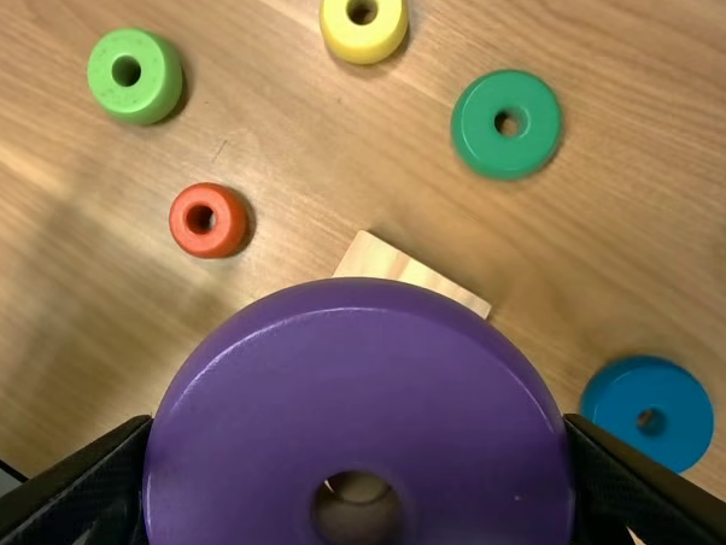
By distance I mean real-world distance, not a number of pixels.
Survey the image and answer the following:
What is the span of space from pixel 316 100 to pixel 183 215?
102mm

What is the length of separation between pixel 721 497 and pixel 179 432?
323 mm

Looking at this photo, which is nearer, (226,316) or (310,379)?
(310,379)

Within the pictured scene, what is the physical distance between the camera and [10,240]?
0.29 metres

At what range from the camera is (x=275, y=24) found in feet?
0.90

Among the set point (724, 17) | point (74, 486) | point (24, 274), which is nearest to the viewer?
point (74, 486)

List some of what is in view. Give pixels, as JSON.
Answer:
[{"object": "dark green ring", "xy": [507, 124]}, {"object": "purple ring", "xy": [357, 402]}]

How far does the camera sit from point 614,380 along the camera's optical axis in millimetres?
254

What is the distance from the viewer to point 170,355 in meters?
0.29

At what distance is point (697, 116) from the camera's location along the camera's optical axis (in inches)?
10.17

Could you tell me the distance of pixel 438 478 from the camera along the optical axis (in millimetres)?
81

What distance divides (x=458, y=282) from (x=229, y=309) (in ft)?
0.46

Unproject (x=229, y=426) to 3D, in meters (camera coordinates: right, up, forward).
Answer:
(-0.023, -0.026, 0.080)

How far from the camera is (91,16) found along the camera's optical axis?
28.2 cm

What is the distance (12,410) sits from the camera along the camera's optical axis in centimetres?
30.2

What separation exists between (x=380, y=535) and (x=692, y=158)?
275 millimetres

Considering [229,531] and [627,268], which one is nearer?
[229,531]

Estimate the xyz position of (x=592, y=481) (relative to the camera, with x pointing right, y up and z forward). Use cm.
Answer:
(3.9, -3.5, 7.9)
